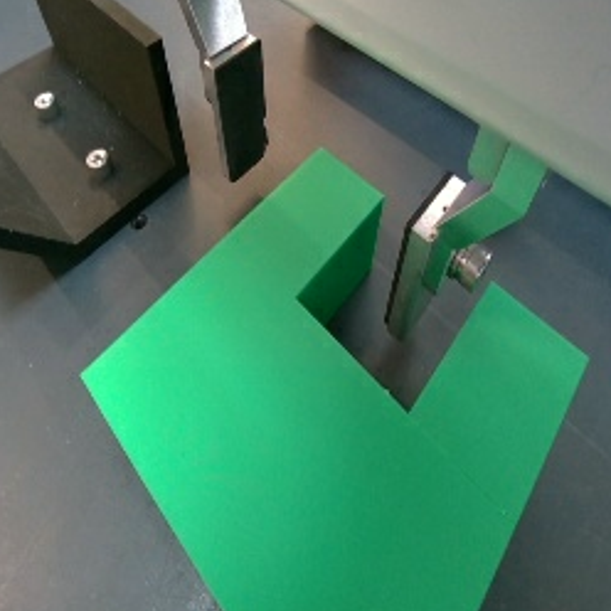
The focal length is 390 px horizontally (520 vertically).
<question>Tell me how far into the scene the point at <577, 218> sits, measured from the camera. Report lengths in inches. Return JSON.</question>
<answer>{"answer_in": 6.8}</answer>
<question>If you measured straight from the point at <107, 144> to the point at <102, 67> with a ruler, what would you get, in inches? Return JSON.</question>
<answer>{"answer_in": 1.1}</answer>
<question>What is the distance between the camera and the point at <429, 516>, in inches? Return JSON.</question>
<answer>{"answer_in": 3.5}</answer>
<question>Estimate the camera's range to the point at <114, 555>. Report lengths in inches. Return JSON.</question>
<answer>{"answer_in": 4.3}</answer>
<question>Estimate how far from the lens the point at <102, 67> is. Report lengths in inches. Return JSON.</question>
<answer>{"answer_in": 7.0}</answer>
